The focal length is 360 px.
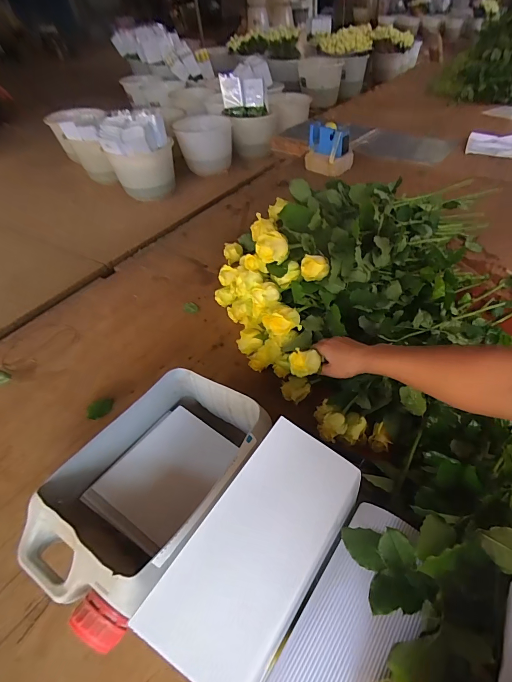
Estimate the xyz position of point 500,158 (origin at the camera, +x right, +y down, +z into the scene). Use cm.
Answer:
(90.2, -66.8, 122.6)

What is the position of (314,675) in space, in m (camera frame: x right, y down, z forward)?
(0.055, 0.299, 0.299)

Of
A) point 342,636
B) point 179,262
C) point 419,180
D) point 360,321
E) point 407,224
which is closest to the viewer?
point 342,636

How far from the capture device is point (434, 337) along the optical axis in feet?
1.992

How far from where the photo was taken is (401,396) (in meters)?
0.514

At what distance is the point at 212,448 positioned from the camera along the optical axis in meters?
0.537

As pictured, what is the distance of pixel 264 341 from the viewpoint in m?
0.641

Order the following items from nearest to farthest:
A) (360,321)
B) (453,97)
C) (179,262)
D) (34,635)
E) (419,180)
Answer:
(34,635) < (360,321) < (179,262) < (419,180) < (453,97)

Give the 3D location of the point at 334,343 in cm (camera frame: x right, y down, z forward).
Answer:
(12.5, 0.4, 53.2)

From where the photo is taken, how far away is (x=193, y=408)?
613 mm

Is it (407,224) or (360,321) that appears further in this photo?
(407,224)

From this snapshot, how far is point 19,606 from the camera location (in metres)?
0.461

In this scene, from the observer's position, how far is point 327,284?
662mm

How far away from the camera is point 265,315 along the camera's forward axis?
0.627 metres

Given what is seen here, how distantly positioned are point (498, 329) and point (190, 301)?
65.2 cm

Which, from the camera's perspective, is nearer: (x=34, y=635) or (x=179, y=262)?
(x=34, y=635)

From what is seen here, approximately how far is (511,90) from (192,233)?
1786 millimetres

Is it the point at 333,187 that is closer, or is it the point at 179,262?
the point at 333,187

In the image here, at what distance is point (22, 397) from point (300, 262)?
21.47 inches

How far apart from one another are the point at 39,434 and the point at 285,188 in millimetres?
1010

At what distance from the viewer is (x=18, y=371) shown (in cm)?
73.5

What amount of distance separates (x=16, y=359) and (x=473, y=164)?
4.689ft

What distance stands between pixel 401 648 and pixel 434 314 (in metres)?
0.559
